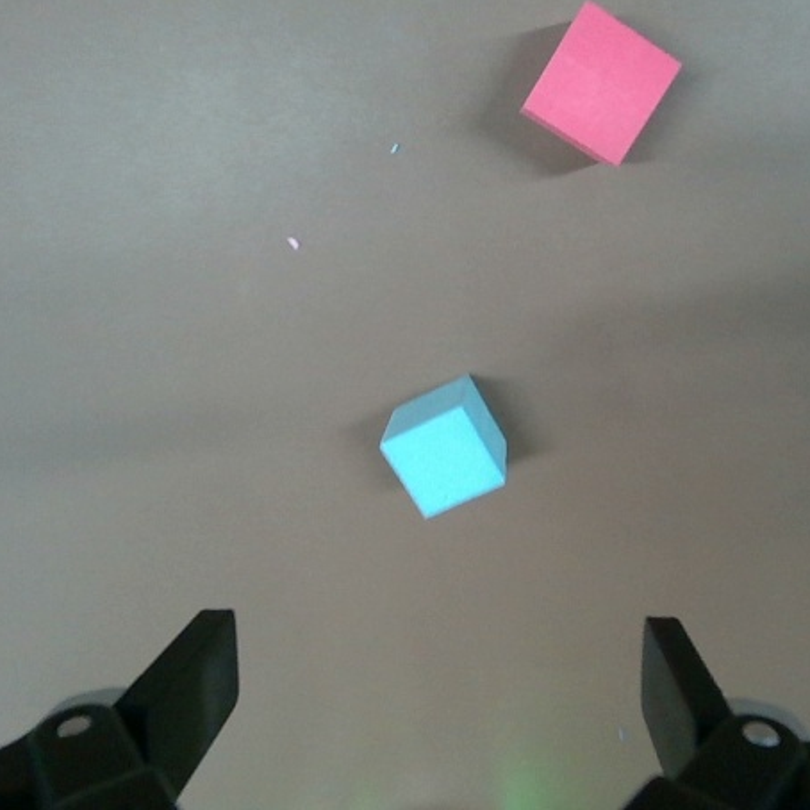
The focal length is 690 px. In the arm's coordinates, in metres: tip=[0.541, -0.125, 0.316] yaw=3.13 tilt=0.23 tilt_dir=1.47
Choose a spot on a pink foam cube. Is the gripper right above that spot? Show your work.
Pink foam cube: pixel (607, 77)
Going straight down, the gripper lands at: (477, 332)
Offset right in the picture ≈ 0.072 m
Offset up in the picture ≈ 0.152 m
Picture right, in the arm's axes = (cos(yaw), sin(yaw)) = (cos(3.13), sin(3.13)) = (-1.000, 0.012)
Picture up, in the arm's axes = (-sin(yaw), cos(yaw)) = (-0.012, -1.000)
Move = offset right × picture right + offset up × picture up = 0.072 × (-1.000, 0.012) + 0.152 × (-0.012, -1.000) = (-0.074, -0.151) m
Target = tip + move = (0.541, -0.125) + (-0.074, -0.151) = (0.467, -0.276) m
Length of the move = √((-0.074)² + (-0.151)²) = 0.168 m
Lined up (within 0.02 m)? 0.168 ≥ 0.02, so no
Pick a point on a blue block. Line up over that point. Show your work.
Blue block: pixel (445, 443)
Going straight down, the gripper lands at: (477, 332)
Offset right in the picture ≈ -0.020 m
Offset up in the picture ≈ -0.056 m
Picture right, in the arm's axes = (cos(yaw), sin(yaw)) = (cos(3.13), sin(3.13)) = (-1.000, 0.012)
Picture up, in the arm's axes = (-sin(yaw), cos(yaw)) = (-0.012, -1.000)
Move = offset right × picture right + offset up × picture up = -0.020 × (-1.000, 0.012) + (-0.056) × (-0.012, -1.000) = (0.021, 0.056) m
Target = tip + move = (0.541, -0.125) + (0.021, 0.056) = (0.562, -0.069) m
Length of the move = √(0.021² + 0.056²) = 0.060 m
Lined up to begin with (within 0.02 m)? 0.060 ≥ 0.02, so no
